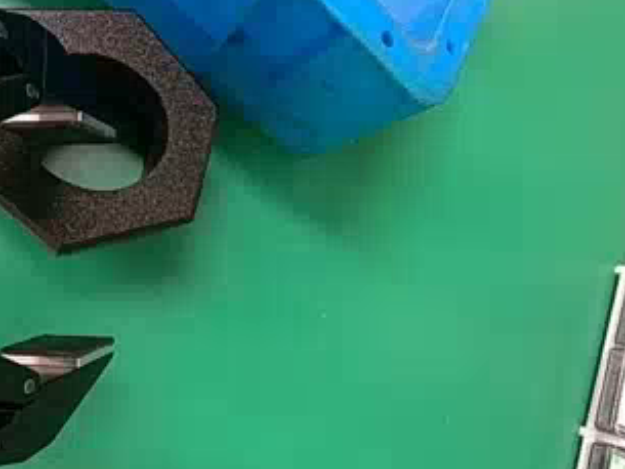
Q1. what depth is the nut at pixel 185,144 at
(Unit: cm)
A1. 17.5 cm

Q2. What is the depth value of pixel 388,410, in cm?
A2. 28.1 cm

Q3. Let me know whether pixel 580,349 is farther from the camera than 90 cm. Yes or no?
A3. no

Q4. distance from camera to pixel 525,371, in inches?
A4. 14.0 in

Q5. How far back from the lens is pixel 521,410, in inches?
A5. 13.8 in

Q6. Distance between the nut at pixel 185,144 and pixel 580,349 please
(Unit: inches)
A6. 15.5 in

